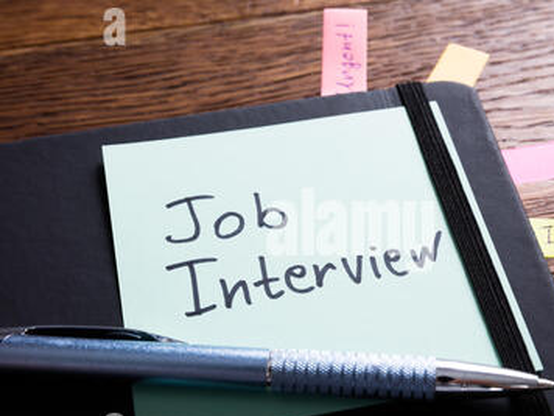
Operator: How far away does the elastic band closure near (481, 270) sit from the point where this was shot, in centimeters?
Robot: about 19 cm
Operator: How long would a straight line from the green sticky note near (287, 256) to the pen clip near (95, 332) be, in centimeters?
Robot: about 4 cm
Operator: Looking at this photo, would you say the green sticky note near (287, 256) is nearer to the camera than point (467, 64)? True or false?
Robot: true
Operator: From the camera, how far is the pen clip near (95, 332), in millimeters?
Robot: about 184 mm
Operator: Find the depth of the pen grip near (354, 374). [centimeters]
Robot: about 18 cm
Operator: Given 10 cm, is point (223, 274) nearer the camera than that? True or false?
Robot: false
